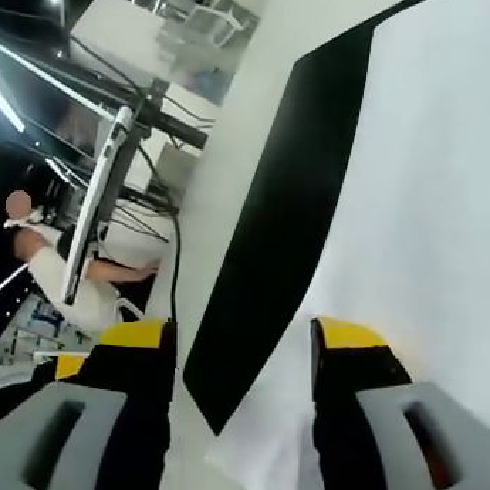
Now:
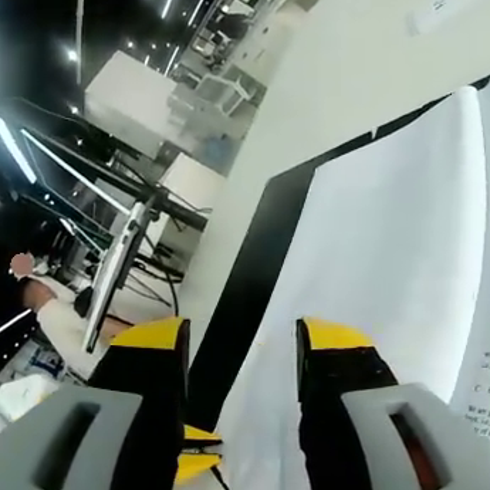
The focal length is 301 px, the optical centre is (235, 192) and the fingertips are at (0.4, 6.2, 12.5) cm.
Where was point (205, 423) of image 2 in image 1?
[229, 406]
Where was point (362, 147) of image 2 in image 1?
out of view
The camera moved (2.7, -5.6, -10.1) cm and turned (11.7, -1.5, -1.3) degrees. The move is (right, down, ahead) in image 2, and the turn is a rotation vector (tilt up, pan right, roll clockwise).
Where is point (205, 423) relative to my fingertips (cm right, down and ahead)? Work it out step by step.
Same point in image 1: (229, 406)
Lens distortion: too large to triangulate
Depth ≈ 21.8 cm
Right of the camera ≈ -2.8 cm
Down from the camera ≈ 21.5 cm
From the fingertips = (right, down, depth) - fingertips = (-2.8, 21.5, 21.8) - (0.4, 6.2, 12.5) = (-3.2, 15.3, 9.3) cm
If I closed now, would that point be between the fingertips? no
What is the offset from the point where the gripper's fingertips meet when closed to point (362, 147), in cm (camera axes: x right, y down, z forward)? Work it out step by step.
Same point in image 1: out of view, so can't triangulate
Depth ≈ 24.1 cm
Right of the camera ≈ 11.0 cm
Down from the camera ≈ -4.0 cm
From the fingertips = (right, down, depth) - fingertips = (11.0, -4.0, 24.1) - (0.4, 6.2, 12.5) = (10.6, -10.2, 11.6) cm
If I closed now, would that point be between the fingertips? no
